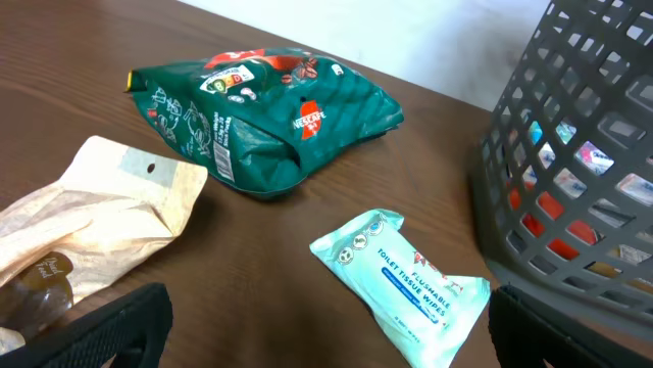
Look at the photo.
Query: What is the depth gap between the gripper fingertips and the green Nescafe bag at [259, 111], along the approach direction only?
Result: Ignoring sideways offset, the green Nescafe bag is ahead of the fingertips along the gripper's pointing direction by 20.4 cm.
Query: On which side, left or right, of the fingers is the light blue wipes packet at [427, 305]?
Result: Relative to the end effector, the light blue wipes packet falls on the right.
Query: How far forward is the beige pouch, measured from the fingertips along where the gripper points?
Result: Along the gripper's pointing direction, the beige pouch lies ahead of the fingertips by 9.1 cm.
Query: Left/right offset of the beige pouch with respect to the end effector?
Result: For the fingers to line up with the beige pouch, the hand should shift 14.0 cm to the left.
Query: In the approach direction, what's the distance between the fingertips and the light blue wipes packet?
Result: Depth-wise, along the approach, the light blue wipes packet lies in front of the fingers by 9.2 cm.
